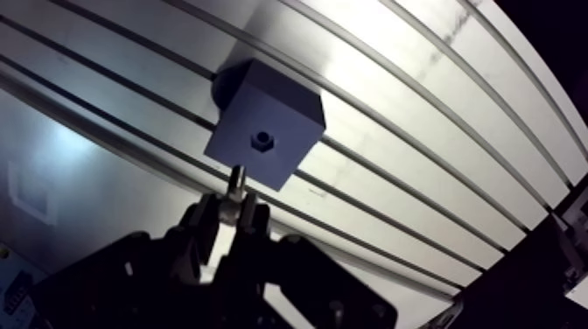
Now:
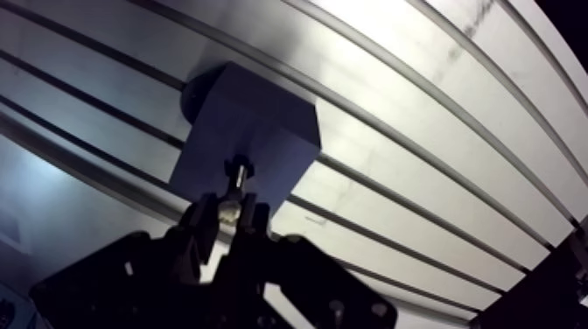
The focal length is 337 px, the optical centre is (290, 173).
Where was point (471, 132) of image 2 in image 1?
[449, 122]
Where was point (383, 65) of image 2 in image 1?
[376, 65]
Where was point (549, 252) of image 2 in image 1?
[525, 234]
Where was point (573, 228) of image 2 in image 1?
[547, 214]
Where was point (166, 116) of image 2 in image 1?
[196, 101]
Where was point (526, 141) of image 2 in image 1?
[499, 132]
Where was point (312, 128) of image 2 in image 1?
[318, 114]
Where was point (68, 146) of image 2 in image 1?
[105, 124]
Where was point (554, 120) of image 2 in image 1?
[524, 115]
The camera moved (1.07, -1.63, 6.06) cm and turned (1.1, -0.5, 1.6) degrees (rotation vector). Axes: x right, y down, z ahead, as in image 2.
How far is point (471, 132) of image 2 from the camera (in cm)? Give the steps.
Match in image 1: (449, 122)
Lens distortion: too large to triangulate
Depth by eye ≈ 26.6 cm
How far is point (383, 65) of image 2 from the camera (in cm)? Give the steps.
Match in image 1: (376, 65)
Lens distortion: too large to triangulate
Depth by eye ≈ 23.8 cm
